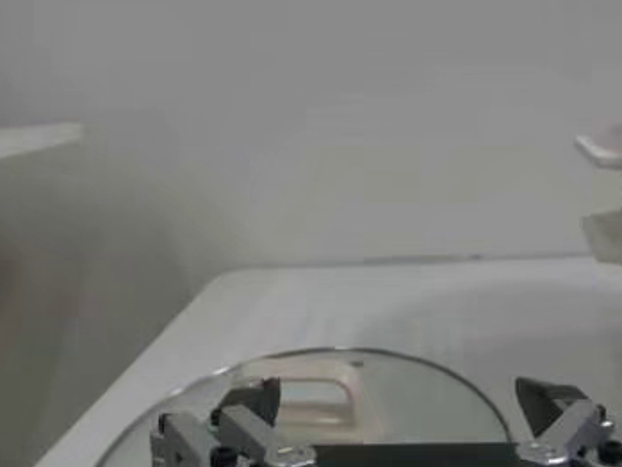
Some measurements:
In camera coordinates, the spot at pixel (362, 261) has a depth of 75 cm.
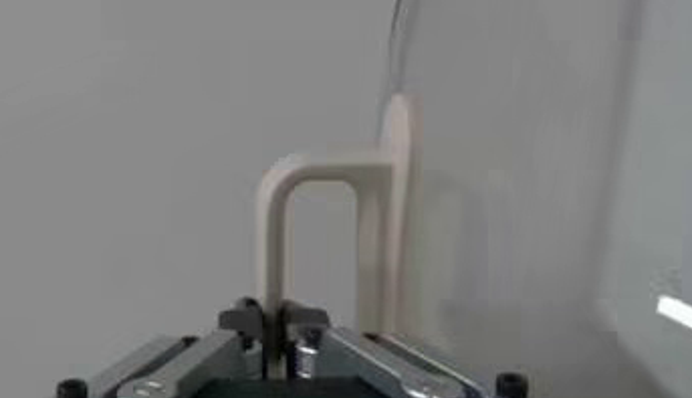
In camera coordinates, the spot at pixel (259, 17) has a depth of 54 cm.
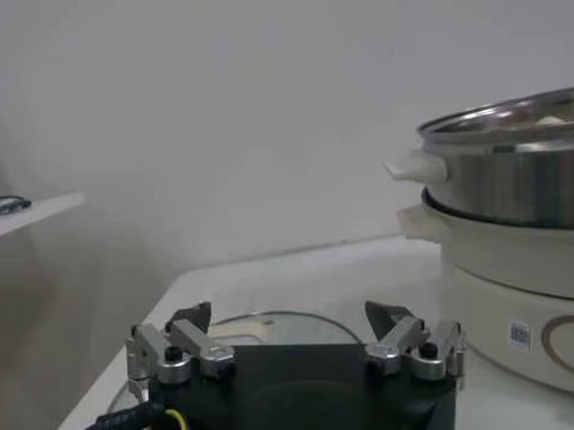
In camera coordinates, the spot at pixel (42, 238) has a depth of 79 cm.
